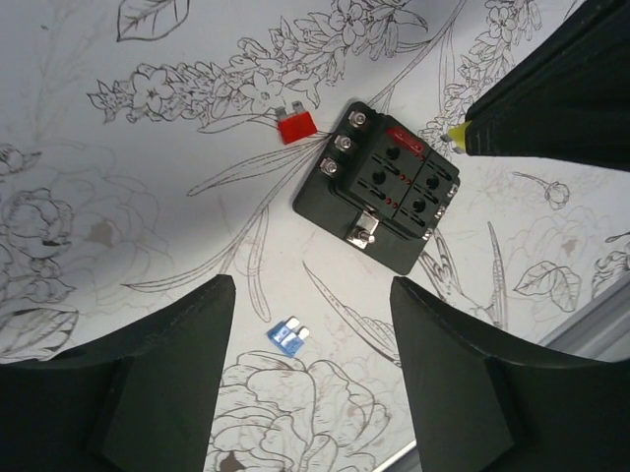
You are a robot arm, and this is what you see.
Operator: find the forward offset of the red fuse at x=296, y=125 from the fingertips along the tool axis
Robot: Approx. 3.7 in
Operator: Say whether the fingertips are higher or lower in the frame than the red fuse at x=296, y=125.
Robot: Lower
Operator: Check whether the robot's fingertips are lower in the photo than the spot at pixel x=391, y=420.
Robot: No
